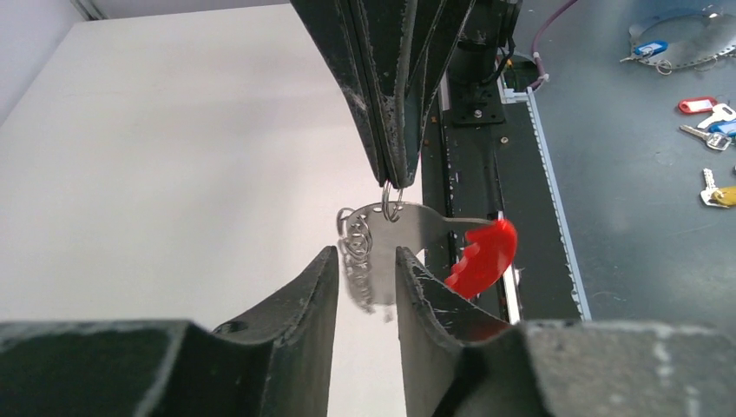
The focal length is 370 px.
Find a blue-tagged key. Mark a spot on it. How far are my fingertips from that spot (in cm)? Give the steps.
Where the fingertips would meet: at (366, 254), depth ≈ 14.9 cm
Blue-tagged key: at (655, 47), depth ≈ 54.1 cm
Ahead = object depth − fingertip depth = 54.1 − 14.9 = 39.2 cm
Right of the fingertips ≈ 42.0 cm
Down from the fingertips ≈ -25.6 cm
Distance = √(ahead² + right² + down²) = √(39.2² + 42.0² + (-25.6)²) = 62.9 cm
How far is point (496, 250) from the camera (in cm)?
19.1
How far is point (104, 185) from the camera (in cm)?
53.4
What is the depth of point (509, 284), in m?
0.397
